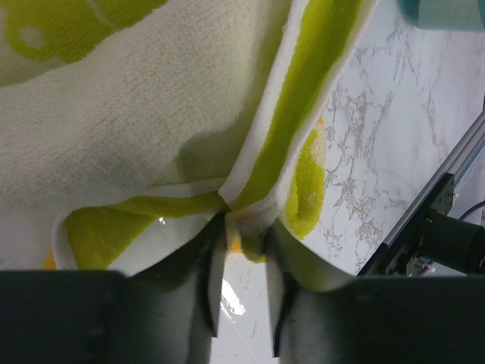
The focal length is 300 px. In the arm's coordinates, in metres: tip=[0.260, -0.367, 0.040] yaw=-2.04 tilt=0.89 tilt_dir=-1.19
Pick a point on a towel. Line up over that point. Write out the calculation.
Towel: at (150, 111)
Going straight down, the gripper lands at: (211, 205)
Error right in the image ≈ -0.052 m
Error up in the image ≈ 0.053 m
Image right, in the arm's axes = (cos(yaw), sin(yaw)) = (cos(-2.04), sin(-2.04)) = (-0.452, -0.892)
Image up, in the arm's axes = (-sin(yaw), cos(yaw)) = (0.892, -0.452)
Move = error right × image right + error up × image up = -0.052 × (-0.452, -0.892) + 0.053 × (0.892, -0.452) = (0.071, 0.022) m
Goal = tip + move = (0.260, -0.367) + (0.071, 0.022) = (0.331, -0.345) m
Length of the move = √(0.071² + 0.022²) = 0.074 m
Lined up before moving (within 0.02 m)? 0.074 ≥ 0.02, so no
